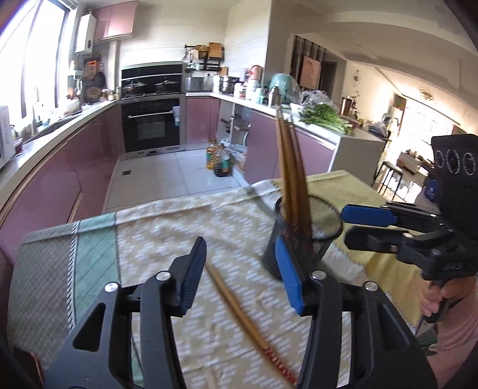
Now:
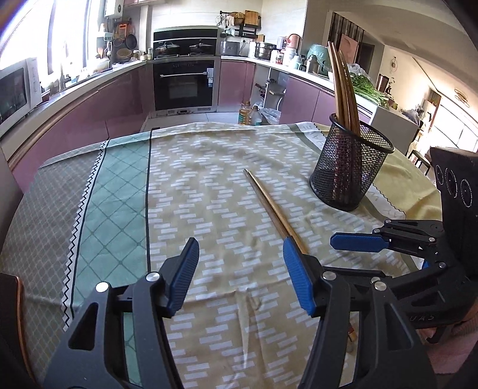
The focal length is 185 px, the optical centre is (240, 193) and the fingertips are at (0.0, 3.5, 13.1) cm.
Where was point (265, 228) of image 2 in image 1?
[221, 315]
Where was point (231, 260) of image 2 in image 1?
[196, 343]
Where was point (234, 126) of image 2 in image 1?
[190, 202]
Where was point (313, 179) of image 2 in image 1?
[266, 256]
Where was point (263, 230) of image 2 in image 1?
[220, 317]
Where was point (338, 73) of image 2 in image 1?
[283, 145]
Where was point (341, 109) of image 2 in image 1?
[288, 193]
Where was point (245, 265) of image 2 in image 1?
[207, 347]
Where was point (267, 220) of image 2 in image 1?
[223, 307]
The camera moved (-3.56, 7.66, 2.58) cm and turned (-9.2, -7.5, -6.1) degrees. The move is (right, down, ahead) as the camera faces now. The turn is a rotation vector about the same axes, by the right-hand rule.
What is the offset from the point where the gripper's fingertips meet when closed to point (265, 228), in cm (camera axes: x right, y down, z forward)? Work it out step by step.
Match in image 1: (221, 315)
Lens distortion: too large to triangulate
Depth by eye ≈ 18.0 cm
Right of the camera = (x − centre x) × depth / focal length = (265 − 240) × 18.0 / 185 = 2.4 cm
Down from the camera = (y − centre y) × depth / focal length = (228 − 193) × 18.0 / 185 = 3.4 cm
Offset = (right, down, depth) − fingertips = (2.4, 3.4, 18.0) − (0.0, 3.5, 13.1) = (2.4, -0.1, 4.9) cm
Would closing now pinch that exact spot? no
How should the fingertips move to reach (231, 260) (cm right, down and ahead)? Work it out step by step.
Match in image 1: (196, 343)
Lens distortion: too large to triangulate
Depth by eye ≈ 15.2 cm
Right of the camera ≈ -0.7 cm
Down from the camera ≈ 5.7 cm
Offset = (right, down, depth) − fingertips = (-0.7, 5.7, 15.2) − (0.0, 3.5, 13.1) = (-0.7, 2.2, 2.1) cm
Would closing now pinch that exact spot? no
